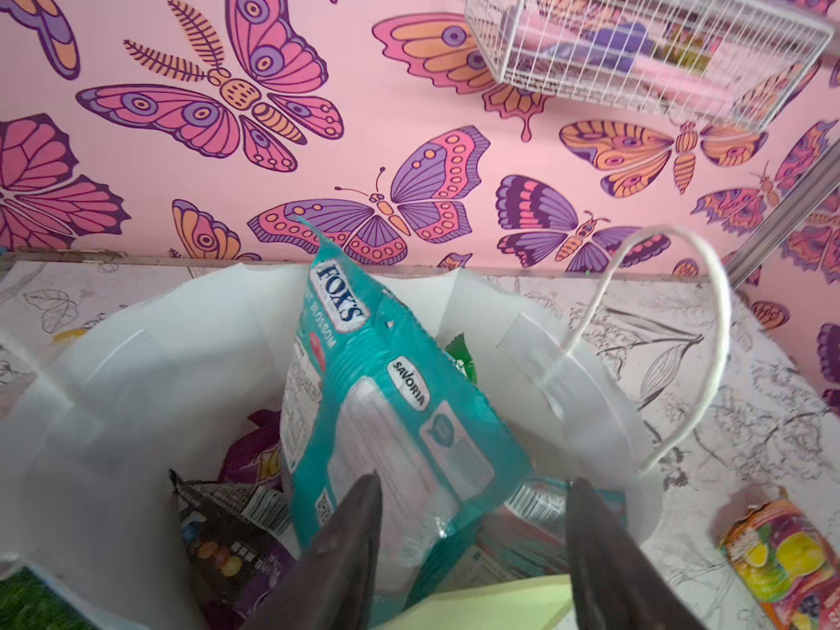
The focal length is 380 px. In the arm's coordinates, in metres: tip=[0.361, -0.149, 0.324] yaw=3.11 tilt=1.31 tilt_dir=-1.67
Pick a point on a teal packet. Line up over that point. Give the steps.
Teal packet: at (381, 407)
Spot straight below the gripper: (434, 558)
Error right in the image ≈ -0.024 m
Error up in the image ≈ 0.039 m
Image right, in the arm's axes = (cos(yaw), sin(yaw)) = (cos(3.11), sin(3.11)) = (-1.000, 0.032)
Image up, in the arm's axes = (-sin(yaw), cos(yaw)) = (-0.032, -1.000)
Move = error right × image right + error up × image up = -0.024 × (-1.000, 0.032) + 0.039 × (-0.032, -1.000) = (0.023, -0.040) m
New position = tip + move = (0.361, -0.149) + (0.023, -0.040) = (0.384, -0.189) m
Length of the move = √(0.023² + (-0.040)²) = 0.046 m
Lined up already (within 0.02 m)? 0.046 ≥ 0.02, so no
